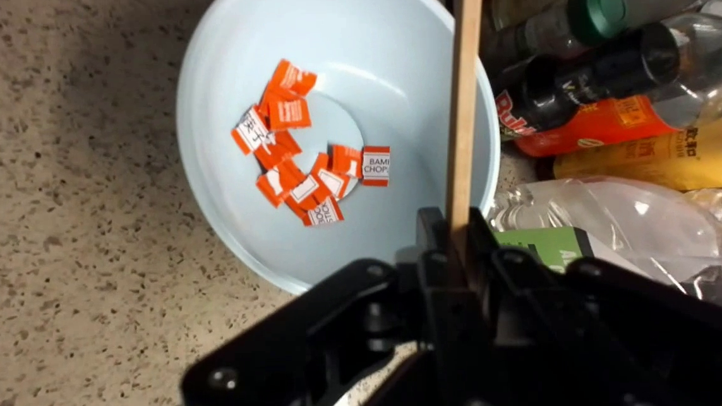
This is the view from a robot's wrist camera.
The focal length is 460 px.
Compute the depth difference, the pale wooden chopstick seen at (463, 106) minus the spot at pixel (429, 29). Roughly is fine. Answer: -14cm.
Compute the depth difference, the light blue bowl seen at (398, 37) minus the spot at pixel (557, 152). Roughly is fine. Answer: -7cm.
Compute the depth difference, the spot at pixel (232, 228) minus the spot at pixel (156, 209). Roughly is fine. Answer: -6cm.
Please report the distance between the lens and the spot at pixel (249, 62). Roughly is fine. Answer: 27cm.
